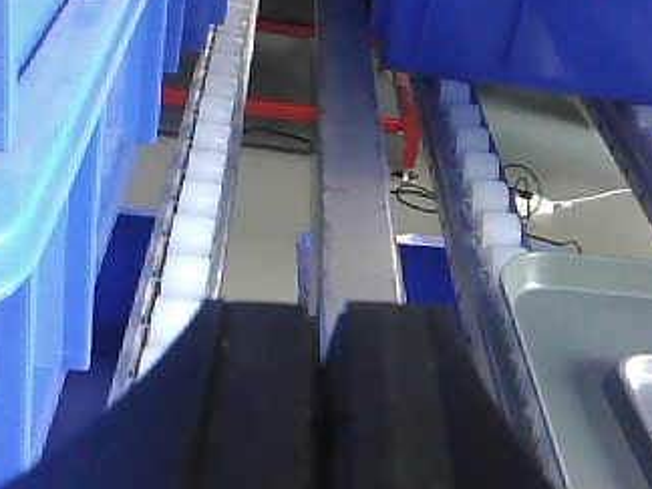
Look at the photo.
Q1. Between the point at 31,164 and the point at 304,341, which is nearer the lens?
A1. the point at 304,341

Q2. Could you estimate how far the point at 55,139 is from the camera?
A2. around 0.244 m

Q3. Is the point at 331,224 more in the foreground than the point at 75,240? Write 1 for yes and 0 for no.
A3. 0

Q4. What's the length of the vector from the point at 304,341 to the point at 331,224?
A4. around 0.421 m

Q5. Figure out the depth difference between the point at 389,7 and the closer point at 566,463
A5. around 0.321 m

Q6. In the actual world, the point at 566,463 is how far from the point at 31,164?
A6. around 0.239 m

